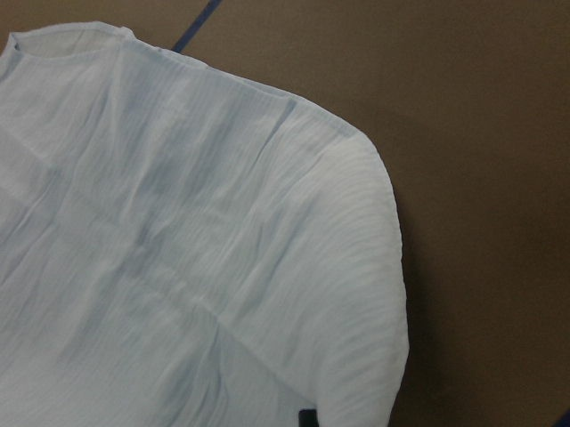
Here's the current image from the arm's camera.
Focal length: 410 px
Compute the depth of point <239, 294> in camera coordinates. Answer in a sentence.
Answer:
Its depth is about 29.5 cm.
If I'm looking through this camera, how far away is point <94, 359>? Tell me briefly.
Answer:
Depth: 32.5 cm.
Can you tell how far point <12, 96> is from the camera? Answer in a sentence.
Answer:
I'd say 42.3 cm.
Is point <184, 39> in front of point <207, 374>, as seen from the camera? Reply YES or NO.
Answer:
NO
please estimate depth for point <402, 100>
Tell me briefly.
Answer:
29.3 cm or so.
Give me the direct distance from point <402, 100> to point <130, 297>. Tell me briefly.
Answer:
About 25.6 cm apart.
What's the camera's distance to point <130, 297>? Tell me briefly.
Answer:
Looks like 32.7 cm.
